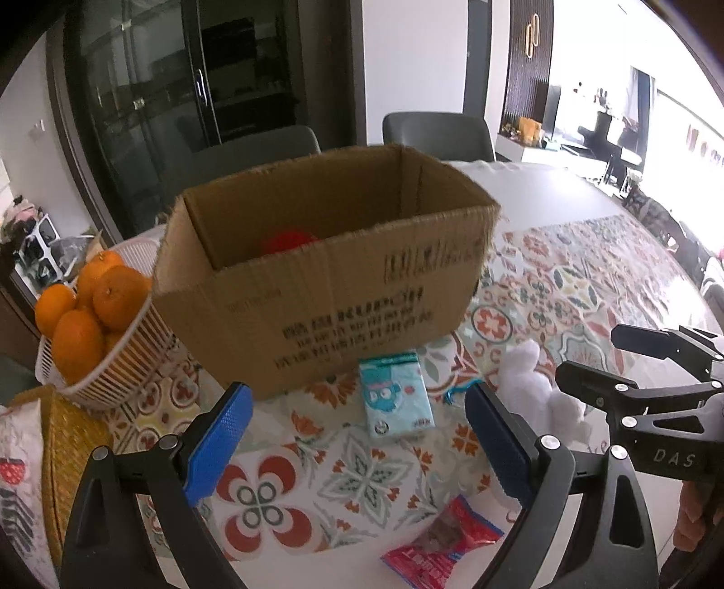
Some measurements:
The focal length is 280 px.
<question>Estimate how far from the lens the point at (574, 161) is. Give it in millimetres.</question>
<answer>2039 mm</answer>
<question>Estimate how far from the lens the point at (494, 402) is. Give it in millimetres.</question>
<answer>88 mm</answer>
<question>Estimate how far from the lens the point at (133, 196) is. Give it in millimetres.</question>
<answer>1025 mm</answer>
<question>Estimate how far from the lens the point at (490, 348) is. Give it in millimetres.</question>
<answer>262 mm</answer>
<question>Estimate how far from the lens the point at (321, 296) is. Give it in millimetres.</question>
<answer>160 mm</answer>
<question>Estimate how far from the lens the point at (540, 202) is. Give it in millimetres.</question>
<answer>470 mm</answer>
